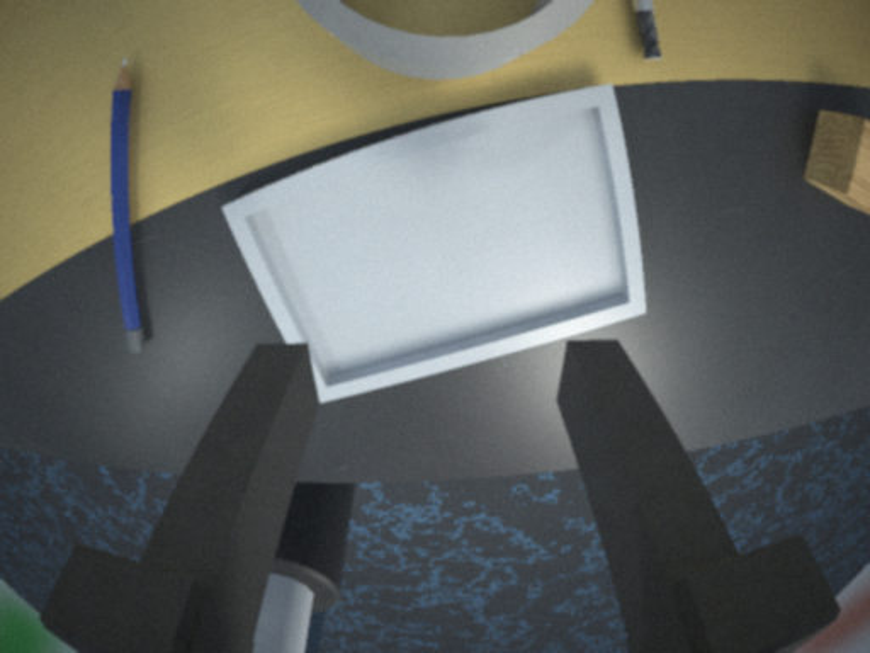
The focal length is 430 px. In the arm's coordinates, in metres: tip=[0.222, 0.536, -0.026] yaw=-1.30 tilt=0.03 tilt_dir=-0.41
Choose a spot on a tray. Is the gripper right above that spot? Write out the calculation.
Tray: pixel (451, 242)
Where the gripper would land: (432, 269)
Offset right in the picture ≈ 0.007 m
Offset up in the picture ≈ 0.011 m
Picture right, in the arm's axes = (cos(yaw), sin(yaw)) = (cos(-1.30), sin(-1.30)) = (0.267, -0.964)
Picture up, in the arm's axes = (-sin(yaw), cos(yaw)) = (0.964, 0.267)
Move = offset right × picture right + offset up × picture up = 0.007 × (0.267, -0.964) + 0.011 × (0.964, 0.267) = (0.012, -0.004) m
Target = tip + move = (0.222, 0.536) + (0.012, -0.004) = (0.234, 0.532) m
Length of the move = √(0.012² + (-0.004)²) = 0.013 m
Lined up (within 0.02 m)? 0.013 < 0.02, so yes
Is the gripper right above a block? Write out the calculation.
Block: pixel (841, 158)
Where the gripper would land: (432, 269)
Offset right in the picture ≈ 0.189 m
Offset up in the picture ≈ 0.067 m
Picture right, in the arm's axes = (cos(yaw), sin(yaw)) = (cos(-1.30), sin(-1.30)) = (0.267, -0.964)
Picture up, in the arm's axes = (-sin(yaw), cos(yaw)) = (0.964, 0.267)
Move = offset right × picture right + offset up × picture up = 0.189 × (0.267, -0.964) + 0.067 × (0.964, 0.267) = (0.115, -0.164) m
Target = tip + move = (0.222, 0.536) + (0.115, -0.164) = (0.337, 0.372) m
Length of the move = √(0.115² + (-0.164)²) = 0.200 m
Lined up (within 0.02 m)? 0.200 ≥ 0.02, so no
